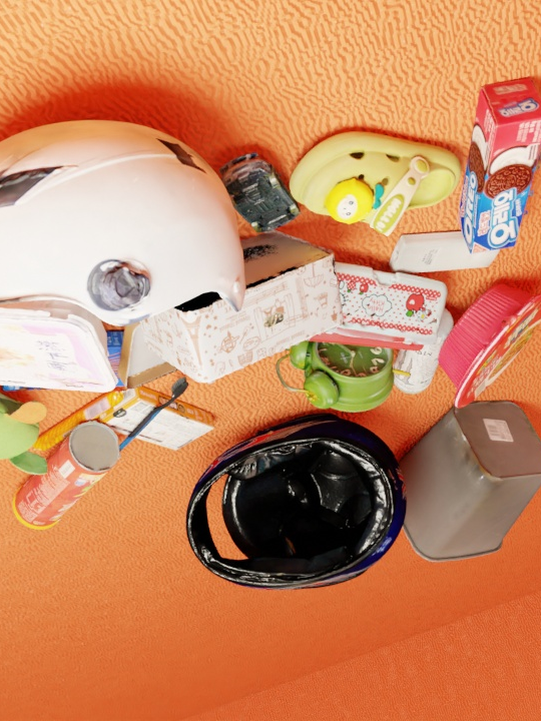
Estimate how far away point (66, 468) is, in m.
1.18
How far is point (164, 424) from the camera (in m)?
1.22
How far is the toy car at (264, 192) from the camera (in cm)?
90.5
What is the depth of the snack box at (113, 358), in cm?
105.8
